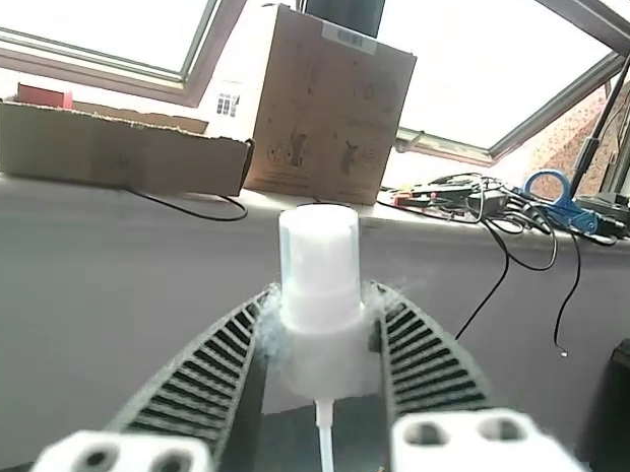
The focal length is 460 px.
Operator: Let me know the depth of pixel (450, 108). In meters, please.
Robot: 1.52
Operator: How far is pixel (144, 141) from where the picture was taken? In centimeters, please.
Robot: 40
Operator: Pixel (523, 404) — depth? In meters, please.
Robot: 0.93
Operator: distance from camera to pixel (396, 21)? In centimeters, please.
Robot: 112
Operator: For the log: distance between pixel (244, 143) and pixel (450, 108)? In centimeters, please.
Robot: 125
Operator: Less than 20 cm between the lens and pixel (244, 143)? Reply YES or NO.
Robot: NO.
